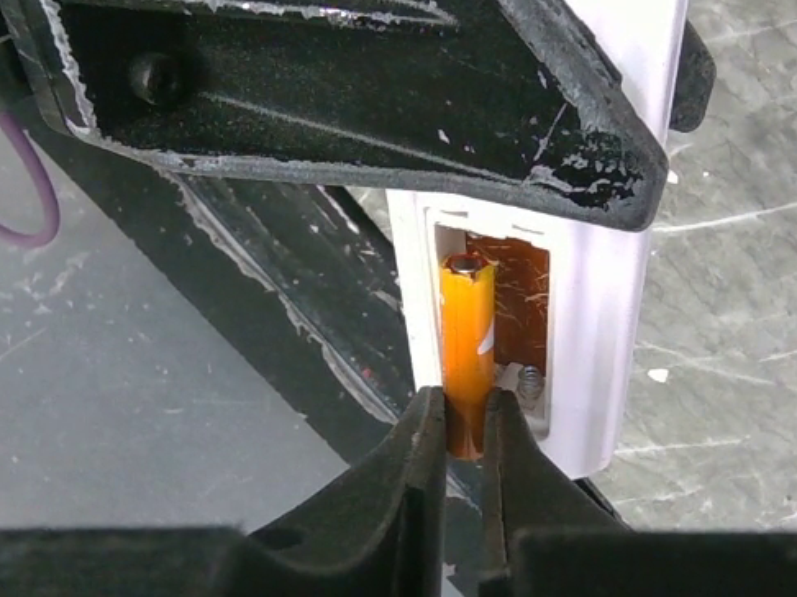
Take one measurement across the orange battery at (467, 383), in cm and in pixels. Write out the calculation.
Actual span ≈ 4.1 cm
Edges: (467, 253), (467, 458)
Span in pixels = 458 - 253 = 205 px
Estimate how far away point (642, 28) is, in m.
0.091
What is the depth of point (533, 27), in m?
0.084
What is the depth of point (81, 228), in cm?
40.2
